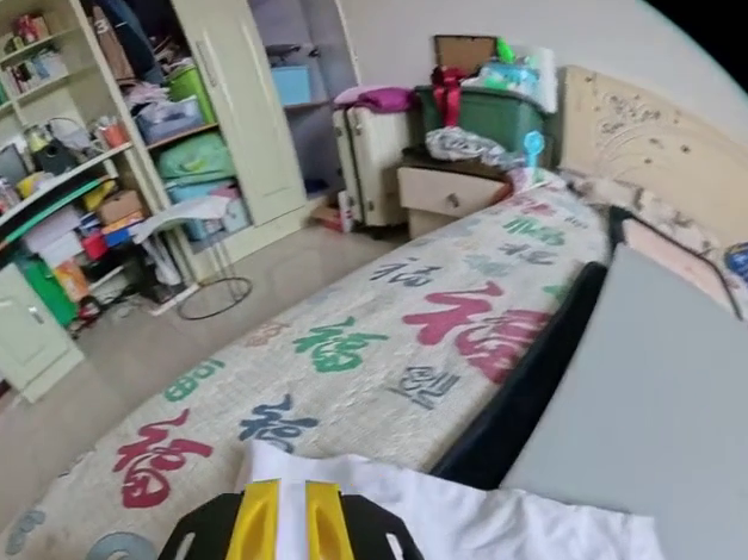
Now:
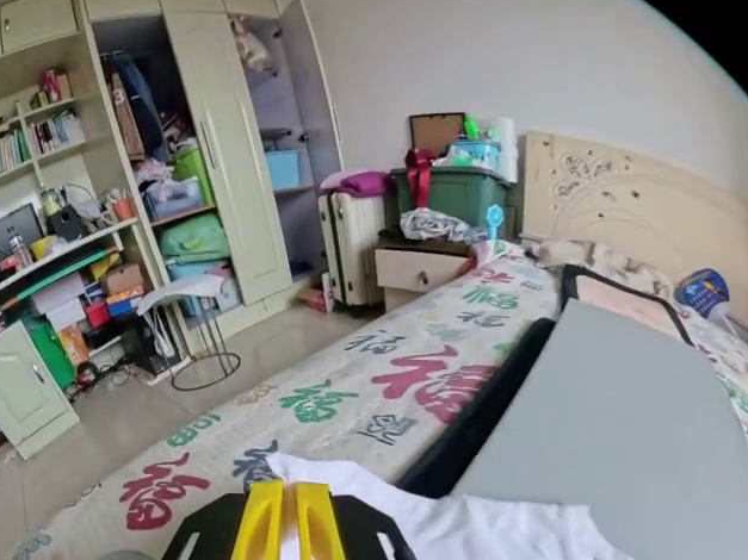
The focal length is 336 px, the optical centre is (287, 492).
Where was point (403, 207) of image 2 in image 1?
[430, 125]
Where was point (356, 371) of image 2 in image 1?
[383, 307]
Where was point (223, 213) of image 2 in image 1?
[226, 131]
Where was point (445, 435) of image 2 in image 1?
[495, 400]
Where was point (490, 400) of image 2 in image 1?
[543, 362]
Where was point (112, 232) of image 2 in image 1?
[104, 160]
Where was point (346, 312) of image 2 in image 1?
[367, 234]
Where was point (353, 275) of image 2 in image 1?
[374, 194]
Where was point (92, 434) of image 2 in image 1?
[98, 370]
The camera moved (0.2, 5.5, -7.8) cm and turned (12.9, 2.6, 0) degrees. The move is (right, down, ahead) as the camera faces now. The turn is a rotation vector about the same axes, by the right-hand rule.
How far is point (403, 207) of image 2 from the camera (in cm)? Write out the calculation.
In image 1: (430, 125)
Lens distortion: too large to triangulate
Depth by eye: about 164.8 cm
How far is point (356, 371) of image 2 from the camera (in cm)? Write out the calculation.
In image 1: (383, 307)
Lens distortion: too large to triangulate
Depth by eye: about 66.0 cm
